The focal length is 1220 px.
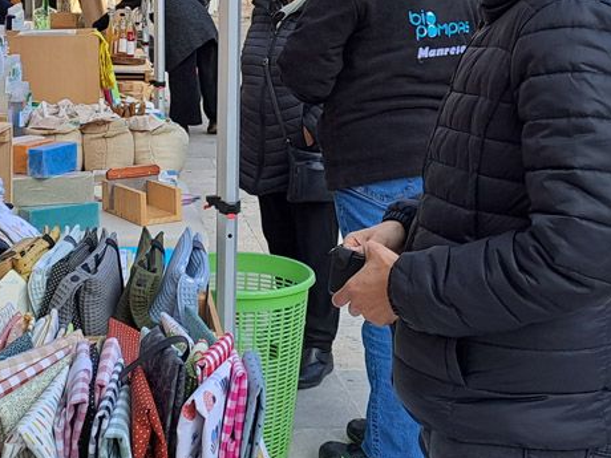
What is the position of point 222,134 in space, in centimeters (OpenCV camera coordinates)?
(-23, -26, 338)

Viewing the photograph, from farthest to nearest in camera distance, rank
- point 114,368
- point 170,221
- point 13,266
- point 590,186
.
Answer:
point 170,221
point 13,266
point 114,368
point 590,186

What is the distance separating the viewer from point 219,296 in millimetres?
3374

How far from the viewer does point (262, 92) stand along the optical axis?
4485 millimetres

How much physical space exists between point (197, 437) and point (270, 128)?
2.34 metres

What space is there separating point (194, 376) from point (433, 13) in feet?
5.30

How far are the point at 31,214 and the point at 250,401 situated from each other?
2616 mm

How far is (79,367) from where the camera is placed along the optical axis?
7.69 feet

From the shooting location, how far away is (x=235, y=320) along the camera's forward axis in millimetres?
3473

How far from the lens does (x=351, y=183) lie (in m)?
3.65

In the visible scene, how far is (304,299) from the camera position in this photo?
363 cm

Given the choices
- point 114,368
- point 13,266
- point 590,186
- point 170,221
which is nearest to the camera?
point 590,186

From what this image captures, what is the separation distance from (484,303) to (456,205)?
19 cm

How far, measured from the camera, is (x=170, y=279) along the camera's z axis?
297 cm

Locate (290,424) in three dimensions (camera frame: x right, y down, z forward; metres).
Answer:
(-0.05, 0.60, 3.80)

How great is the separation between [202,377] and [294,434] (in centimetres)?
197

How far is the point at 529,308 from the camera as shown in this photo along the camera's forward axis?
66.7 inches

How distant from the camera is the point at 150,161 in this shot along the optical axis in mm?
6138

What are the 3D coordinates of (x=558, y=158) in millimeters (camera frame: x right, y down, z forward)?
(331, -94, 1636)

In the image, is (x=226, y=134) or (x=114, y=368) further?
(x=226, y=134)

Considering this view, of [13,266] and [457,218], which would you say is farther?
[13,266]

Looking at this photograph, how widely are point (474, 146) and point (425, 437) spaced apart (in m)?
0.50

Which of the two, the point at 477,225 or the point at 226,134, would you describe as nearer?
the point at 477,225
